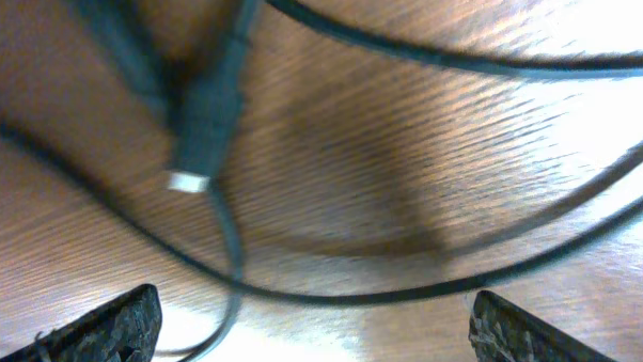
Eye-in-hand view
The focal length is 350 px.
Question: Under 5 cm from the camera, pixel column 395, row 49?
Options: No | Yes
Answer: No

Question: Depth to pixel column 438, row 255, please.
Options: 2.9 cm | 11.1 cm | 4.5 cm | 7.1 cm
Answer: 11.1 cm

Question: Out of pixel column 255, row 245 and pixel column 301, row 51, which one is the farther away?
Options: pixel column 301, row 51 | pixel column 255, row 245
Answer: pixel column 255, row 245

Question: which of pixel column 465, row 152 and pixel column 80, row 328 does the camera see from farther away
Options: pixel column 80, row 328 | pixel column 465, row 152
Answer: pixel column 465, row 152

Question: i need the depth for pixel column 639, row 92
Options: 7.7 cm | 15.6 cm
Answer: 7.7 cm

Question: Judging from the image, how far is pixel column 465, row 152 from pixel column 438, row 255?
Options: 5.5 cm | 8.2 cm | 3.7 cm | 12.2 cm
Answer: 3.7 cm

